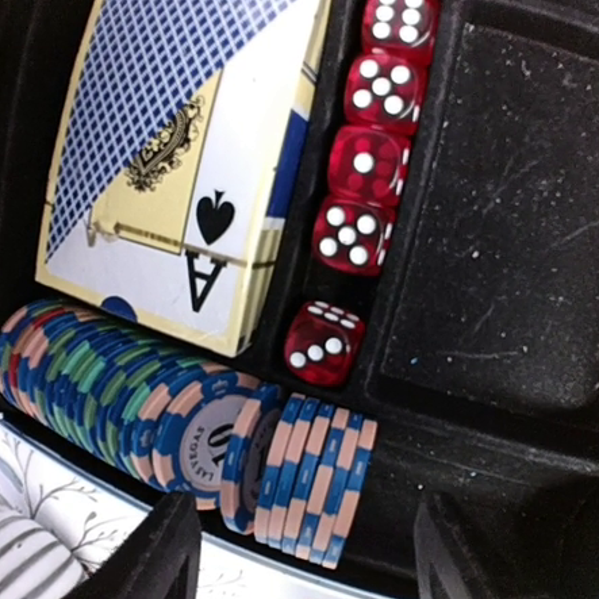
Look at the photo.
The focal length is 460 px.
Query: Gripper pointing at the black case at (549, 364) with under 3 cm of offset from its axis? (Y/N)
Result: N
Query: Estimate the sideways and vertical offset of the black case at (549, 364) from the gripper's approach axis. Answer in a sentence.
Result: Aligning the claw with the black case at (549, 364) in the gripper frame takes 6 cm to the right and 2 cm up.
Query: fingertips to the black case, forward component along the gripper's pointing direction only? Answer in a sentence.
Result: Ignoring sideways offset, the black case is ahead of the fingertips along the approach axis by 2 cm.
